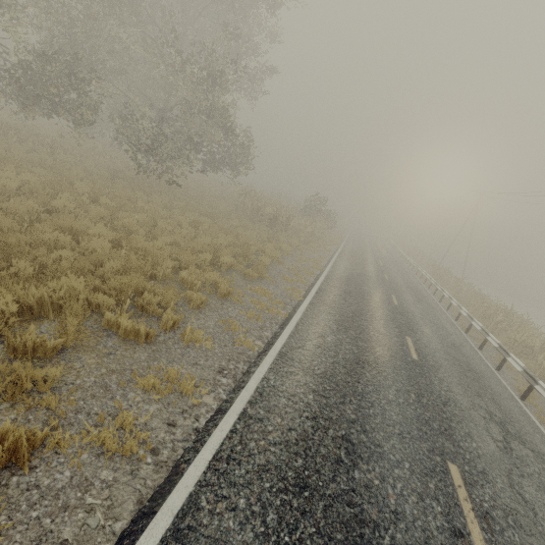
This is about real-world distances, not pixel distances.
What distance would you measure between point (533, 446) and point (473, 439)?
2.24m

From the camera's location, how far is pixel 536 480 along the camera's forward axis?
19.9 feet

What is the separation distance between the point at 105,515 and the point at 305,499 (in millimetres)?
2186

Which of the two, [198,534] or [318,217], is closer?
[198,534]

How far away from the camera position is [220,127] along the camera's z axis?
1793 cm

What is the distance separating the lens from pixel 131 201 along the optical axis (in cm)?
1390

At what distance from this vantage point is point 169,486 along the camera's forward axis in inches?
135

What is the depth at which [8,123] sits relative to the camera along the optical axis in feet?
59.5

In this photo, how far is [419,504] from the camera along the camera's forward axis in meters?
4.36

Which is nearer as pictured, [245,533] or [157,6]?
[245,533]

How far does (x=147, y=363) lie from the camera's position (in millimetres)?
5201

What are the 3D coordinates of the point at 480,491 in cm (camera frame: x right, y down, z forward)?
(335, 352, 509)

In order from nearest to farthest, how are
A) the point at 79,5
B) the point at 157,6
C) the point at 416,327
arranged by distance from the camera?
1. the point at 416,327
2. the point at 79,5
3. the point at 157,6

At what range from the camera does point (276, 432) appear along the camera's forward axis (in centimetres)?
464

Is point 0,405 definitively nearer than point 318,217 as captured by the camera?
Yes

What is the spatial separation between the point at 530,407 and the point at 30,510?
1305cm

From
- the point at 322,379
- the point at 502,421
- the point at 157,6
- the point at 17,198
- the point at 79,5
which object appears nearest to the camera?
the point at 322,379

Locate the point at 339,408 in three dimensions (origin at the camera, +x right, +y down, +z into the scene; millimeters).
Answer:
(1206, 2463, 5698)

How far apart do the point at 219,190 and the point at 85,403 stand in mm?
26266

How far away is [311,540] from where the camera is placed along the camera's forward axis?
338 centimetres

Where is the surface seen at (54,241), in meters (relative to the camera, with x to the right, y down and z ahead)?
(-5.54, -0.80, 7.98)

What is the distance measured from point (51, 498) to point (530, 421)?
434 inches

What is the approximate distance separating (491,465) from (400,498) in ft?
9.28
